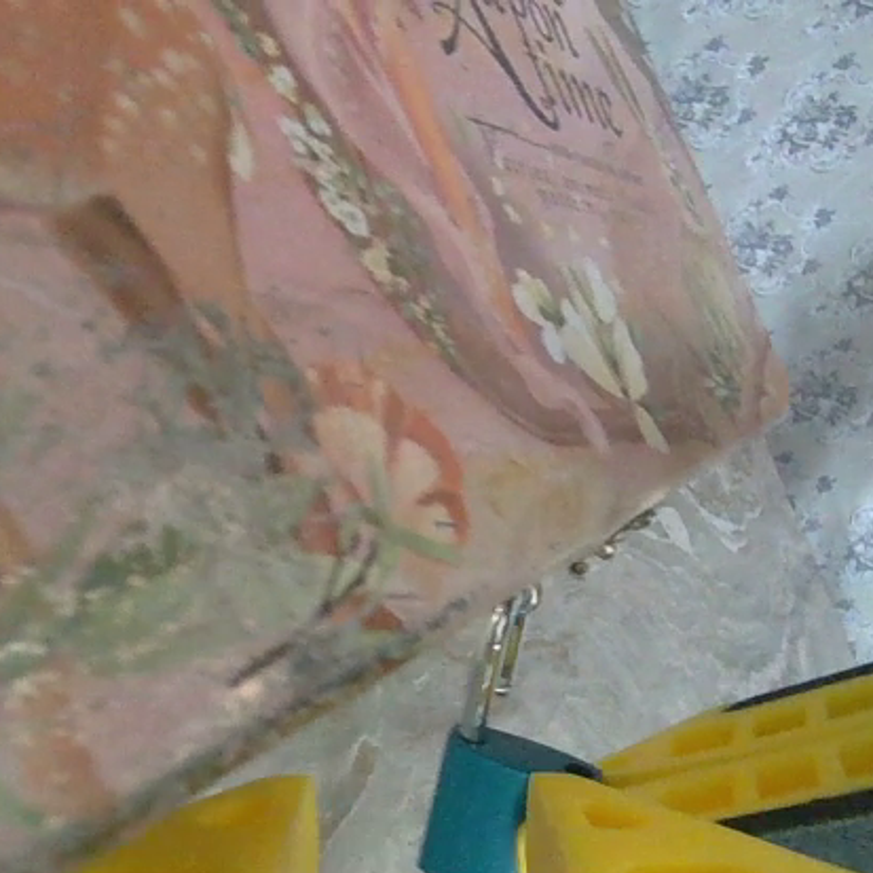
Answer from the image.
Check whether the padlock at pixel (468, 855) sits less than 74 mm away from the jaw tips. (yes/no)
yes
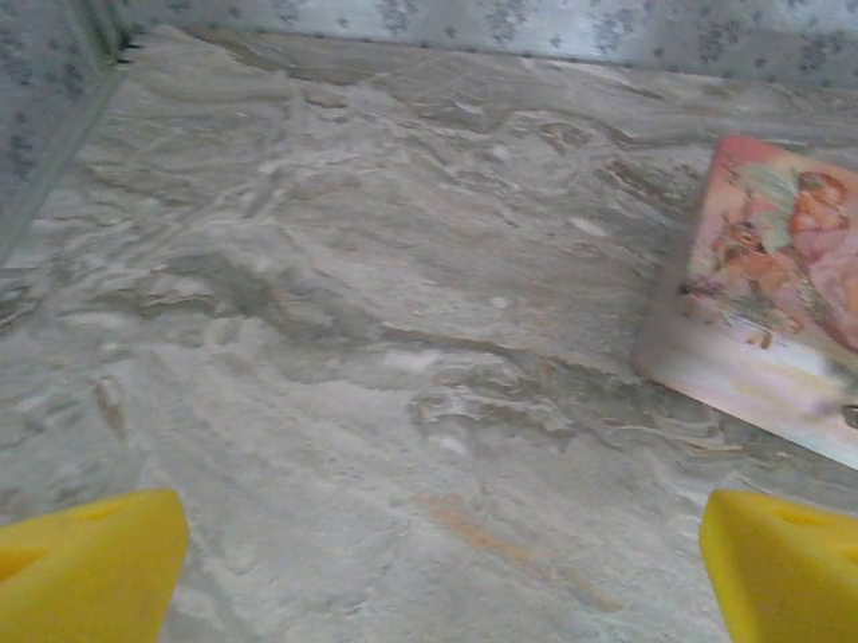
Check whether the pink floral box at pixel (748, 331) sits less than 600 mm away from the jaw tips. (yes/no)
yes
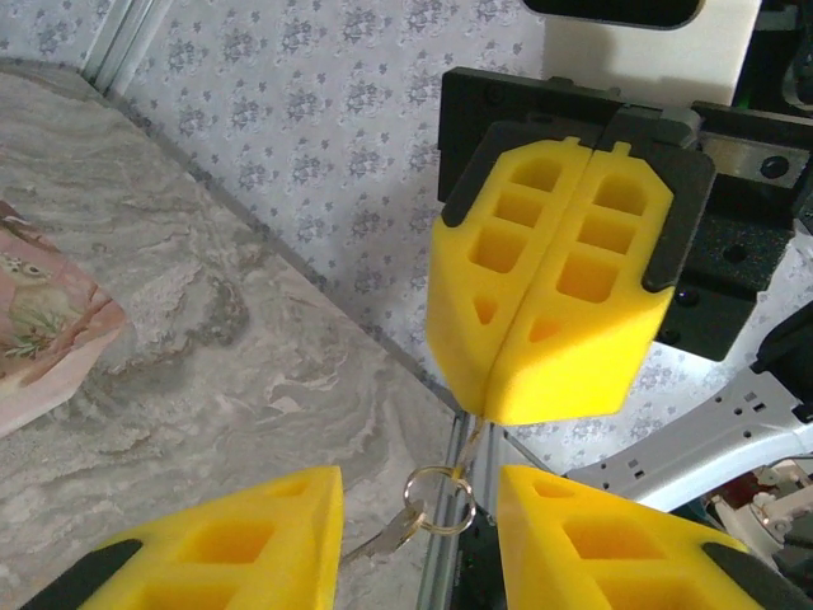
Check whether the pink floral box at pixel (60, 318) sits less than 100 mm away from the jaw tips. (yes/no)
no
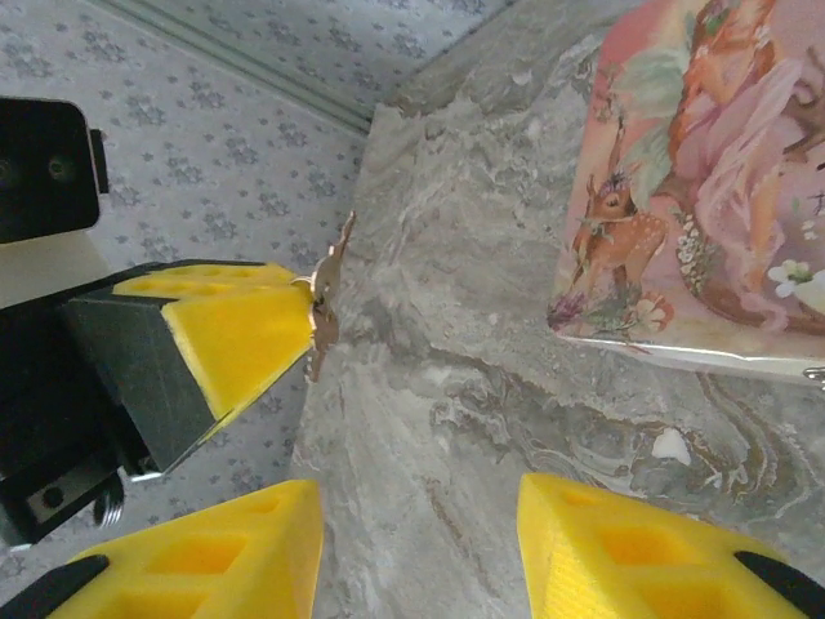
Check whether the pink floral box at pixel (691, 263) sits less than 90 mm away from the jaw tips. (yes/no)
no
